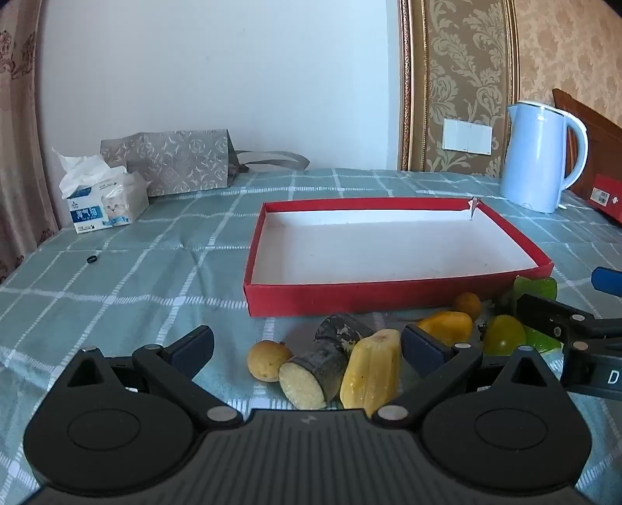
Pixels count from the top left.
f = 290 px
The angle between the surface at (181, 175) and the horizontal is 65°.
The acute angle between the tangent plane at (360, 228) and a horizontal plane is 2°.
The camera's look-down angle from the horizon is 30°.
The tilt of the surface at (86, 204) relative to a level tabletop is 89°.
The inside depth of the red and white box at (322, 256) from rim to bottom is 3.1 centimetres.
